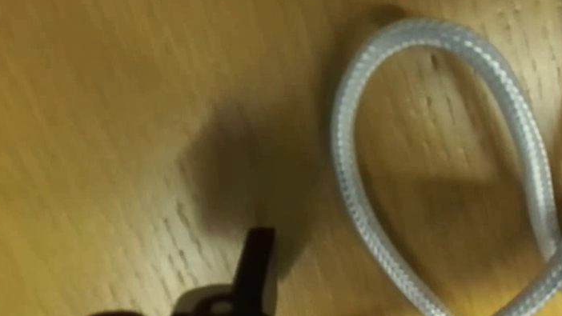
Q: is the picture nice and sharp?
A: not really, it's a bit soft and blurry, especially the dark part at the bottom edge.
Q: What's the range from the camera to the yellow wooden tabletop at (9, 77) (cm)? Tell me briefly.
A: Maybe 16.1 centimetres.
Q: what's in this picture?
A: a looped whitish braided cord lying on a wood-grain surface, with a dark gripper-like part poking in at the bottom and some shadows.
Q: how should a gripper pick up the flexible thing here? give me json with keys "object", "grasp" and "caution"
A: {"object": "pale braided cord", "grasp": "close the fingers across one strand of the loop", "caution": "it can bend and shift, so lift slowly and watch for snagging"}
